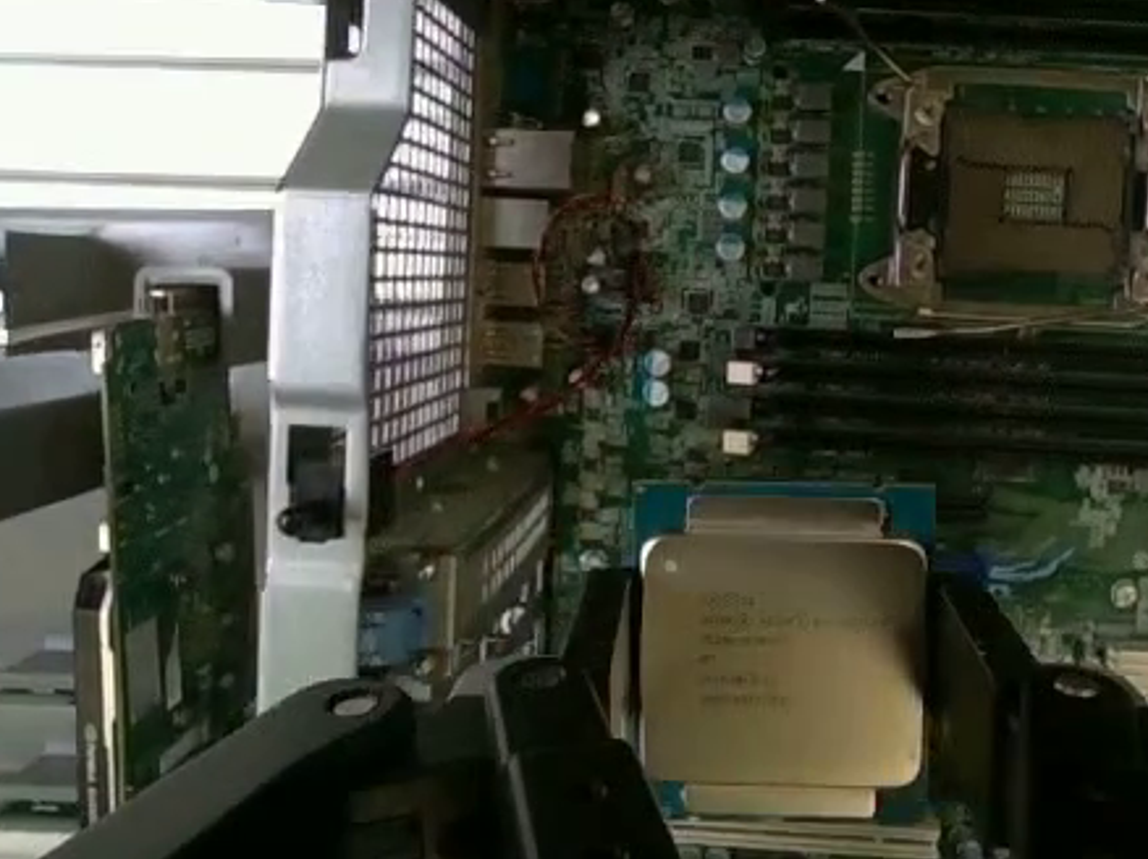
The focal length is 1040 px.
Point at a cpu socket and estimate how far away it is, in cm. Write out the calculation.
Pixel: (1028, 166)
Edges: (1013, 317), (1026, 68)
Apparent size = √((1026 − 1013)² + (317 − 68)²) = 249 px
Actual size ≈ 7.7 cm
Depth = focal length × actual size ÷ apparent size = 1040 × 7.7 ÷ 249 = 32.2 cm
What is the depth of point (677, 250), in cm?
32.6
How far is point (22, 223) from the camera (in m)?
0.343
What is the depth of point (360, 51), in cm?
18.8
